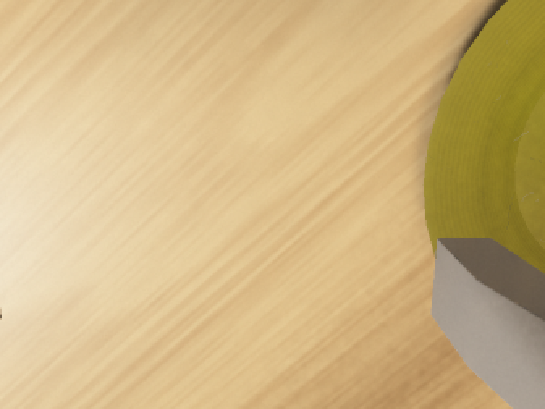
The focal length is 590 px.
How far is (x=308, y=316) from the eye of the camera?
11.13 inches

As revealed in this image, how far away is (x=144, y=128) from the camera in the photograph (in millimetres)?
243

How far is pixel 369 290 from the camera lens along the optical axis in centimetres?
28.2

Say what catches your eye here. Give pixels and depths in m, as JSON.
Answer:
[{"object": "plate", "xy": [534, 99], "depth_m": 0.254}]

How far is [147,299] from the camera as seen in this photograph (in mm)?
271

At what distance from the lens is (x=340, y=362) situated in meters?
0.293

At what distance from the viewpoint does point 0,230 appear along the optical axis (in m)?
0.251
